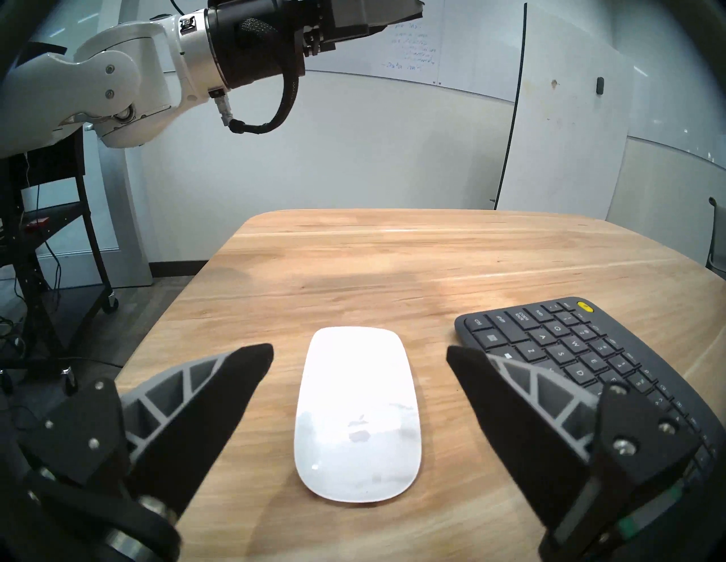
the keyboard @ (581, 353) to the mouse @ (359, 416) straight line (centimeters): 15.4
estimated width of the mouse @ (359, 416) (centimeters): 5.9
